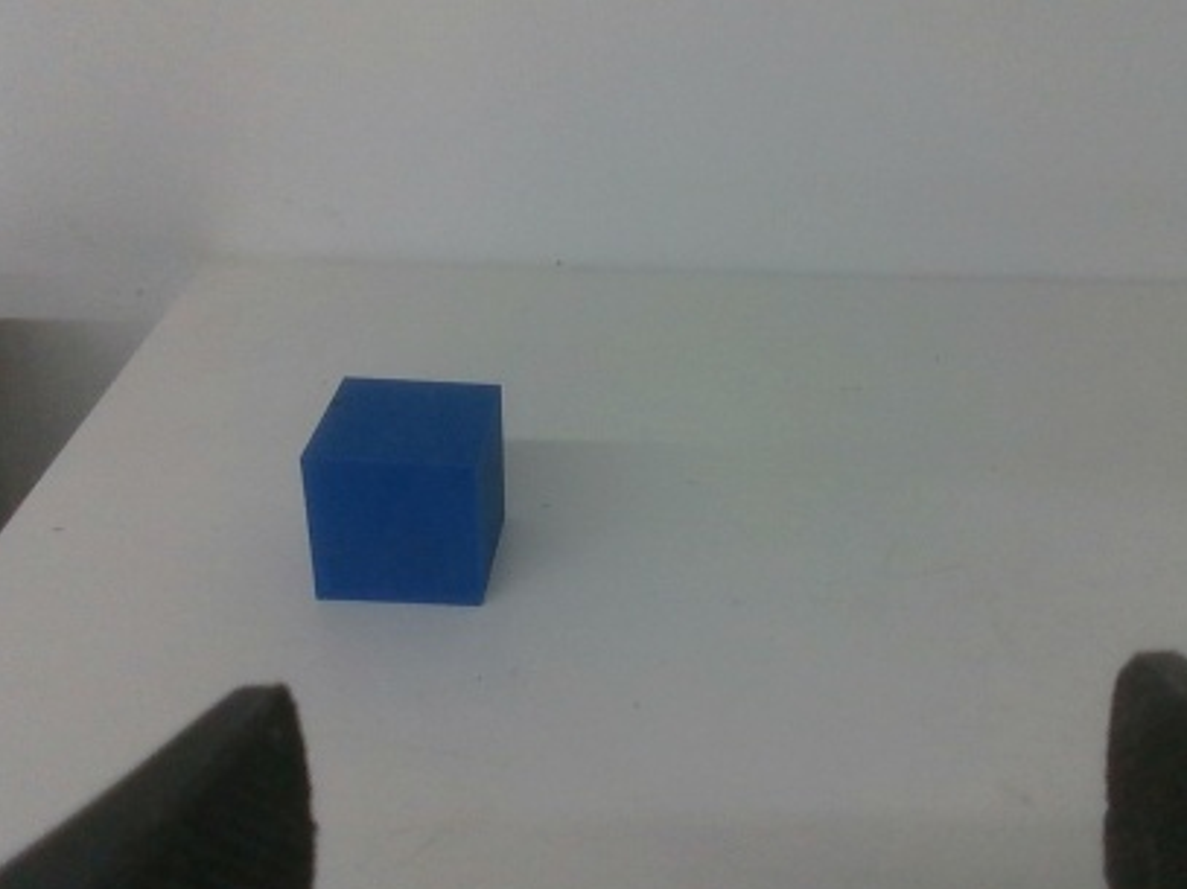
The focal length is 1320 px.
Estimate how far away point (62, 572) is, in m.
0.43
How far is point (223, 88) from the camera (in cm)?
61.2
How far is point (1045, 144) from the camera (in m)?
0.62
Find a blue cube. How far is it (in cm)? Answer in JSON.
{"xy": [401, 459], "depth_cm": 38.3}
